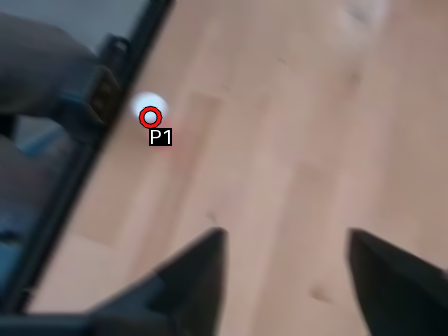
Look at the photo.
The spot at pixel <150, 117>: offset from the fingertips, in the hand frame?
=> left: 100 mm, up: 10 mm and forward: 197 mm
